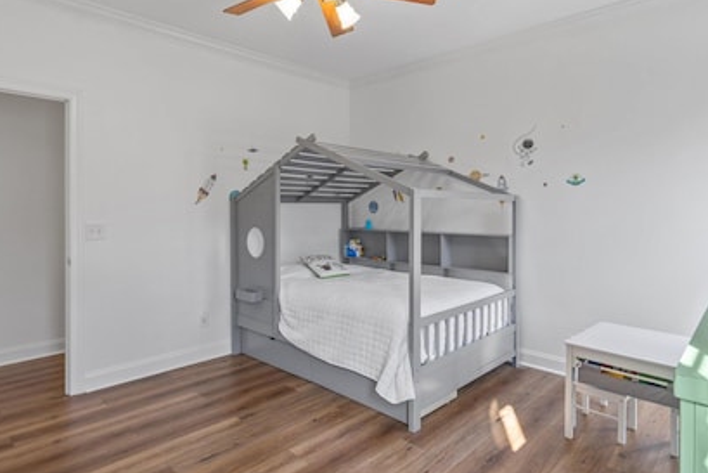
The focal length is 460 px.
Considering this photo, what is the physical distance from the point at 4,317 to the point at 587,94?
477 centimetres

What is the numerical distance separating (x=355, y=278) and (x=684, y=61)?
262 centimetres

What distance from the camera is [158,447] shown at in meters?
2.43

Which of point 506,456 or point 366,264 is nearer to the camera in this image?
point 506,456

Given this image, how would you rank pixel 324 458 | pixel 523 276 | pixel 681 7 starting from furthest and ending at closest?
pixel 523 276 > pixel 681 7 > pixel 324 458

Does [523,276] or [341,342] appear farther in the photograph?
[523,276]

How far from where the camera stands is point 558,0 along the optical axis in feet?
9.49

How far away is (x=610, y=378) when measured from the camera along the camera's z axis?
2.36m

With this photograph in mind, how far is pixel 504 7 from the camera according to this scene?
9.83 feet

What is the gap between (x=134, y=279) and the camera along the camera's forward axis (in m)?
3.32

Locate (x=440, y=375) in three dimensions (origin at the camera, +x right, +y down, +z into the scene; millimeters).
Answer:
(517, 817, 2786)

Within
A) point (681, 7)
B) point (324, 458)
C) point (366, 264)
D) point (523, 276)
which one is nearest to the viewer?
point (324, 458)

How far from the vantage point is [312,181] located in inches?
154

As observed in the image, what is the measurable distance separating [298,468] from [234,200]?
7.29 ft

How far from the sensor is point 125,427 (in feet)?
8.66

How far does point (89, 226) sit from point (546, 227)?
128 inches

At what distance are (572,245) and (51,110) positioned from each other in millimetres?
4294

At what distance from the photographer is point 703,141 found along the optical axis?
2.76 meters

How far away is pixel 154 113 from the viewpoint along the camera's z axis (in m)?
3.36

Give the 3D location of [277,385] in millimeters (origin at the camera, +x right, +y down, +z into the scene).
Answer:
(-530, 1021, 3229)

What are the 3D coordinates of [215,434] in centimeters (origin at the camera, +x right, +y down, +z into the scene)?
(-76, 107, 256)

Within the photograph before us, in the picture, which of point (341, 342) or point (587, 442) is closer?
point (587, 442)

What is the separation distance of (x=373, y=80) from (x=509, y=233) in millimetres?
2118
